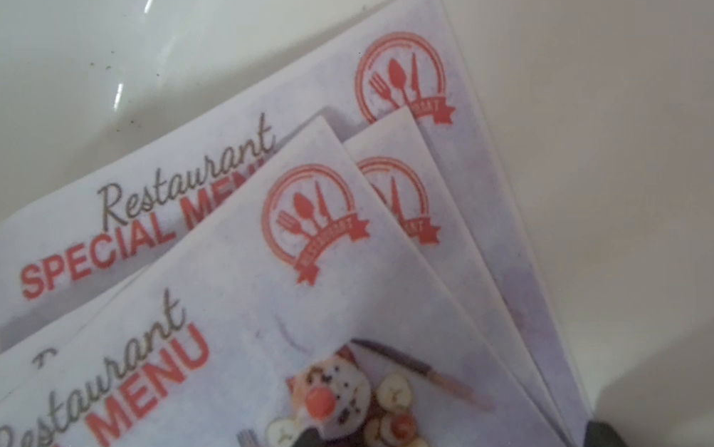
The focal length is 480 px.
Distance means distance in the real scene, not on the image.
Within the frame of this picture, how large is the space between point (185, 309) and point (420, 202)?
55 millimetres

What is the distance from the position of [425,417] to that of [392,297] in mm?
23

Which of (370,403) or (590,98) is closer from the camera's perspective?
(590,98)

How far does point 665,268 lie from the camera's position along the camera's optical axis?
0.074 metres

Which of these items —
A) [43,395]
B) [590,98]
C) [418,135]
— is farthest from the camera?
[43,395]

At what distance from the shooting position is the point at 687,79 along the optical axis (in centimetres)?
6.5

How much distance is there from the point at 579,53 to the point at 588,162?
18 millimetres

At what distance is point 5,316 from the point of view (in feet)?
0.448

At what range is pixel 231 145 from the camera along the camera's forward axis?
114 mm

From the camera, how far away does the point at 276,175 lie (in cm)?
10.8

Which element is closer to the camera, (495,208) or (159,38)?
(495,208)

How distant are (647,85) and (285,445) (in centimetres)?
9.8

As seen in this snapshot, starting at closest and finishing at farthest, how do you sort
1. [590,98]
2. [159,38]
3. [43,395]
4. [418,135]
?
[590,98], [418,135], [43,395], [159,38]

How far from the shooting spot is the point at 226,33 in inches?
5.32

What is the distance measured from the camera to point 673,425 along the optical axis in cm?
8.0

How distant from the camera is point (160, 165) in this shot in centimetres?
12.0

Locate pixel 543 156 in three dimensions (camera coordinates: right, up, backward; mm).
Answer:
(35, 12, -85)

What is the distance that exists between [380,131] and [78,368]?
0.084 m

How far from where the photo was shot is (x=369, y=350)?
0.336ft

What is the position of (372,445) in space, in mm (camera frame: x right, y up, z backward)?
(4, -42, -103)

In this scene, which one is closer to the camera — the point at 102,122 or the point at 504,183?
the point at 504,183

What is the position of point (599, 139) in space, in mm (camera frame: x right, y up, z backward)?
(43, 14, -77)

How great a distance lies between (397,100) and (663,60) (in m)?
0.051
